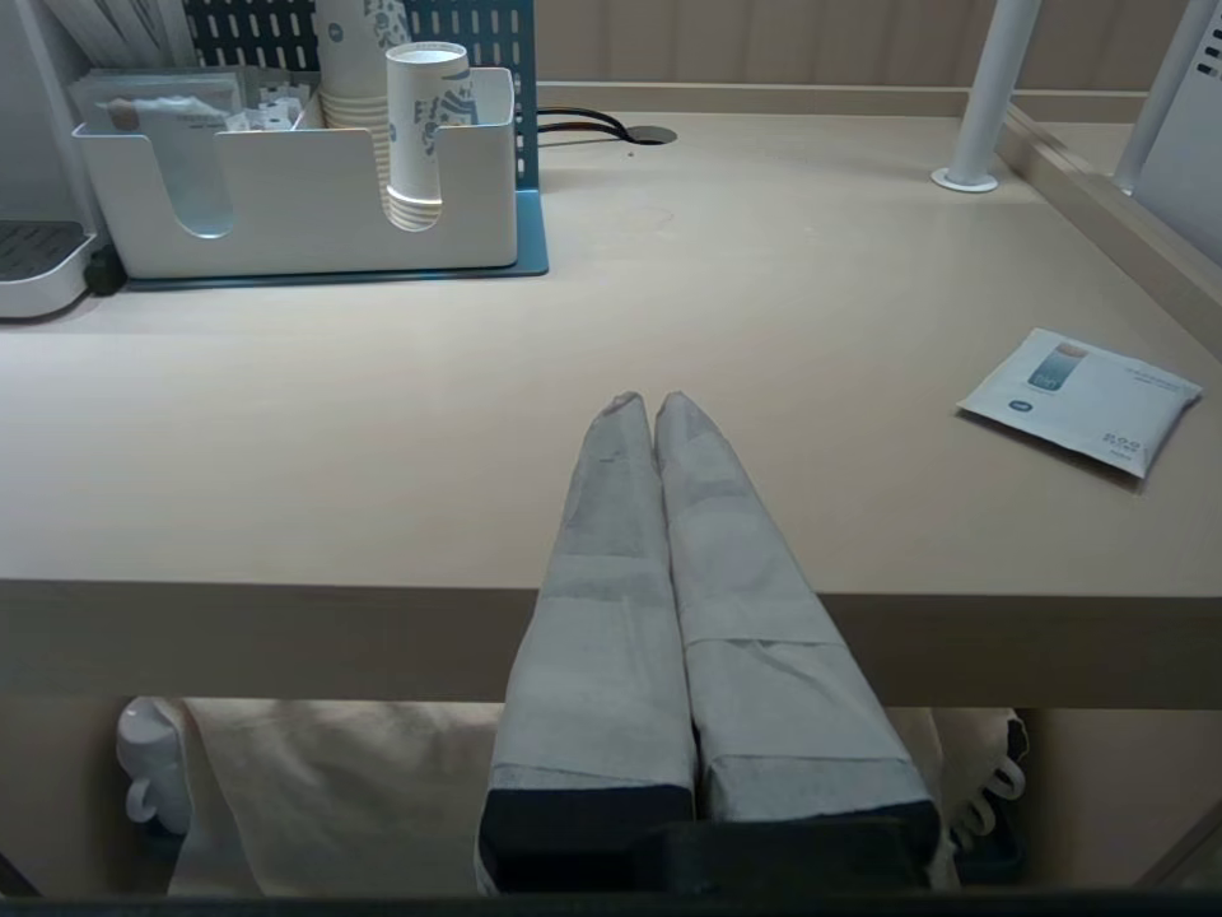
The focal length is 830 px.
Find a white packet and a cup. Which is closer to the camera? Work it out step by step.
White packet: at (1073, 392), depth ≈ 48.5 cm
Cup: at (429, 97), depth ≈ 53.5 cm
Compare the depths: 48.5 < 53.5
Closer: white packet
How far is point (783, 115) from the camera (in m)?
0.90
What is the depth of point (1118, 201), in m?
0.66
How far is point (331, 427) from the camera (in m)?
0.47
